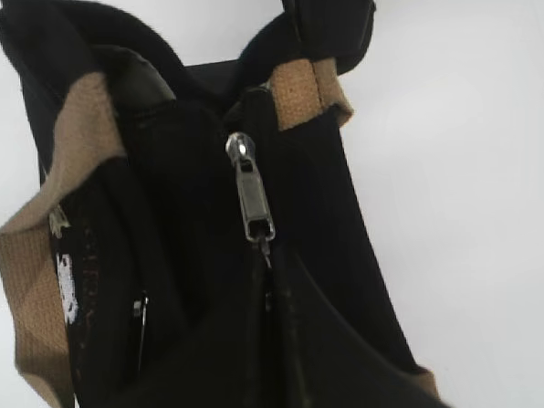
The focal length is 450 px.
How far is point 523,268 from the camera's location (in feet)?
1.283

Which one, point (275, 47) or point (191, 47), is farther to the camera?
point (191, 47)

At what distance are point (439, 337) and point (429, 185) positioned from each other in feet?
0.416

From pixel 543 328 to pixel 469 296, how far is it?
0.263 feet

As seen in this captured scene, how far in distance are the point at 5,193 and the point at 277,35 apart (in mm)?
258

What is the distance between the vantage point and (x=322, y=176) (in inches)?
4.91

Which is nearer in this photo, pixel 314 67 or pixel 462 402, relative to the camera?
pixel 314 67

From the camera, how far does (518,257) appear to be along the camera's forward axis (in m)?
0.389

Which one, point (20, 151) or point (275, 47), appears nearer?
point (275, 47)

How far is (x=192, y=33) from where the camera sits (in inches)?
12.79

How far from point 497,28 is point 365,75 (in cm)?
13.0

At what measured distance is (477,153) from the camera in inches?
14.82

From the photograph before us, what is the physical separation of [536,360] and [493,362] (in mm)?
44

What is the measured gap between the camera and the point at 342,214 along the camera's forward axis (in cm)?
12.4

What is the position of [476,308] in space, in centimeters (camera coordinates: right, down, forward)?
(17.4, 8.8, 38.5)

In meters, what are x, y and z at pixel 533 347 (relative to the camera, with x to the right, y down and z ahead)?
(0.229, 0.126, 0.398)

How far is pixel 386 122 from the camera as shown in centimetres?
36.1

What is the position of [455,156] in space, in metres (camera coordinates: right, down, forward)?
(0.152, -0.040, 0.373)

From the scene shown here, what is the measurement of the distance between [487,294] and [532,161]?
0.395 ft

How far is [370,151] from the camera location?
357 millimetres

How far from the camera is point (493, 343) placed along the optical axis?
38.9 cm
